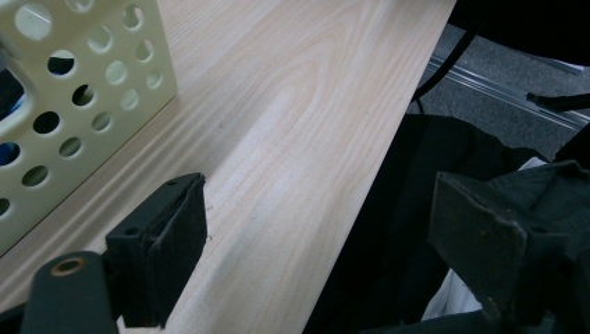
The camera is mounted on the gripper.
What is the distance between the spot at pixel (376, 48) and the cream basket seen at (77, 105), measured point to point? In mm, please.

171 millimeters.

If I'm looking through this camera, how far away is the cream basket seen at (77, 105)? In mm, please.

109 millimeters.

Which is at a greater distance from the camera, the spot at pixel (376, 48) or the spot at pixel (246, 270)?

The spot at pixel (376, 48).

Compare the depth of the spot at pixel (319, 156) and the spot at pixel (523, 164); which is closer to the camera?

The spot at pixel (319, 156).

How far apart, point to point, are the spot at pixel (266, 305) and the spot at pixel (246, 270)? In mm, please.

15 millimeters.

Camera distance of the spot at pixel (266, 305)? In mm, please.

116 millimeters.

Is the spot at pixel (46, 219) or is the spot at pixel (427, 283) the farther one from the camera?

The spot at pixel (427, 283).

